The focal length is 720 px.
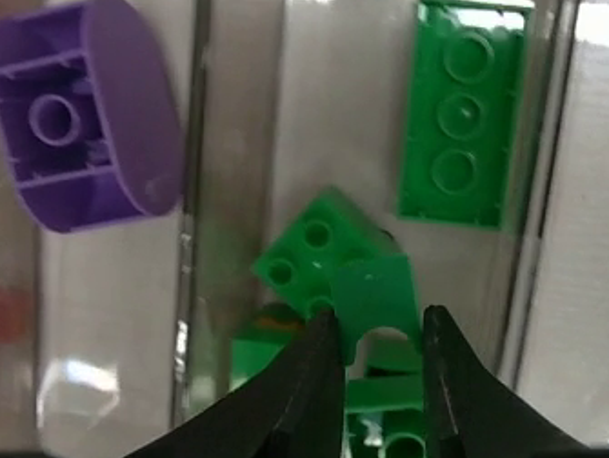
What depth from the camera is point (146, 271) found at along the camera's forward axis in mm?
251

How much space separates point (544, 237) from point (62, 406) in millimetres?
180

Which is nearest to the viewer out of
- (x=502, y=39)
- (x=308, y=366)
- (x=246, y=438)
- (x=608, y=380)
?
(x=246, y=438)

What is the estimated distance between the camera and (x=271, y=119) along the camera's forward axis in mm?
226

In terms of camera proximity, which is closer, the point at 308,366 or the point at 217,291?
the point at 308,366

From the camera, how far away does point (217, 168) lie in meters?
0.184

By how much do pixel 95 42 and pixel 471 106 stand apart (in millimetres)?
101

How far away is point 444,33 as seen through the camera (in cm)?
19.7

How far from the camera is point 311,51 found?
219 millimetres

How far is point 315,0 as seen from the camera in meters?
0.216

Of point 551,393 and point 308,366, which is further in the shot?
point 551,393

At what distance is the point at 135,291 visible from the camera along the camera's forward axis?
25.3 centimetres

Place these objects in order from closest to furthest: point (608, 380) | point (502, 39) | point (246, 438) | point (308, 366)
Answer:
1. point (246, 438)
2. point (308, 366)
3. point (502, 39)
4. point (608, 380)

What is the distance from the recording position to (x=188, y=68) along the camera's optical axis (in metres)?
0.231

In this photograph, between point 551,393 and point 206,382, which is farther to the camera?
point 551,393

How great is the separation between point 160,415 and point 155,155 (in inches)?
3.89

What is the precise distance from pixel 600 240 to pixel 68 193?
15.5 centimetres

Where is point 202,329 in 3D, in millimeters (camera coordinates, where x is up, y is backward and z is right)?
(-26, -190, -25)

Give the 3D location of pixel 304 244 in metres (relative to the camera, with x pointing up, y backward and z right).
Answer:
(-0.004, -0.207, 0.000)

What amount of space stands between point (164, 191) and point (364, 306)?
97 mm

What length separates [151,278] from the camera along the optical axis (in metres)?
0.251

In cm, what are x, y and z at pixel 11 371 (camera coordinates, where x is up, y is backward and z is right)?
(-4.9, -26.1, -9.9)

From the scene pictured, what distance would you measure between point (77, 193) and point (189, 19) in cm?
6.4
